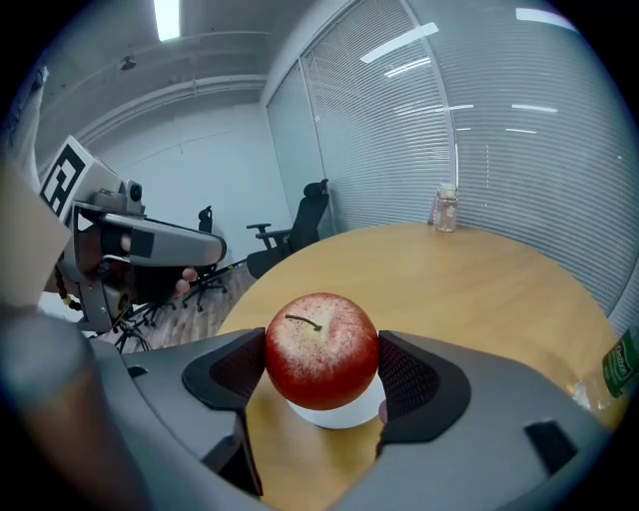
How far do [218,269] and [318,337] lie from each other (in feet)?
8.266

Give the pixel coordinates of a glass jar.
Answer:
(445, 211)

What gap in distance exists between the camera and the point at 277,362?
62 mm

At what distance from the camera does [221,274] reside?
2070mm

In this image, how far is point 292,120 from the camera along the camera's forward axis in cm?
126.8

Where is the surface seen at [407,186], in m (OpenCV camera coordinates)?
(0.483, -0.394, 0.739)

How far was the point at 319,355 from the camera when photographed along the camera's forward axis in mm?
59

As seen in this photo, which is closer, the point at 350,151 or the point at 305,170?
the point at 350,151

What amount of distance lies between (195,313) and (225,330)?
1671 millimetres

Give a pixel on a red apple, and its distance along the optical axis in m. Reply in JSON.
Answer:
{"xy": [322, 349], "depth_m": 0.061}

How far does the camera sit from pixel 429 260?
325 mm

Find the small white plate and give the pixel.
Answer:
[345, 413]

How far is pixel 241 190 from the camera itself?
1.856 meters

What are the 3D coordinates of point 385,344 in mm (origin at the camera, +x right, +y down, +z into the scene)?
(33, 46, 68)

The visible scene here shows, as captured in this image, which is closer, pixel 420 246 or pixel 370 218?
pixel 420 246

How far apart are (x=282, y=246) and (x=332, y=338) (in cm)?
99.6

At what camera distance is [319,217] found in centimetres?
113.6

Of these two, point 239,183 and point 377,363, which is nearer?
point 377,363

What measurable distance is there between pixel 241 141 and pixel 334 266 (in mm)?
2342

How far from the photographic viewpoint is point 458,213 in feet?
1.870
